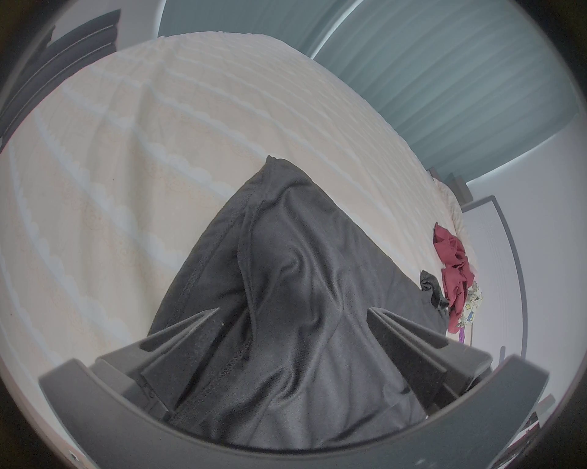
Prompt: Say the depth of pixel x=429, y=248.
Response: about 38.3 cm

Prompt: is pixel x=263, y=261 more distant from the lens than pixel x=344, y=112
Response: no

Prompt: What's the range from the camera to pixel x=295, y=322?
Response: about 12.7 cm

Prompt: What is the distance between pixel x=344, y=112 and pixel x=295, y=322, measured point to point?
Response: about 53.6 cm

